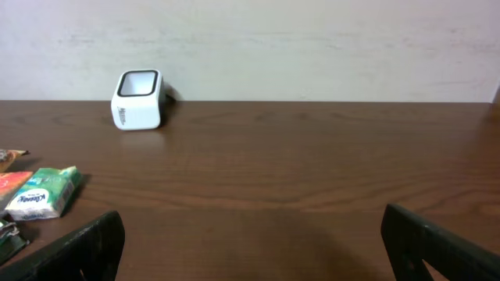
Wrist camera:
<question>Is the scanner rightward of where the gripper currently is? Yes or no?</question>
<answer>No.</answer>
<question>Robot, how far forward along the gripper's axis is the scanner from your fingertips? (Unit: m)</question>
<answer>Approx. 0.384 m.</answer>
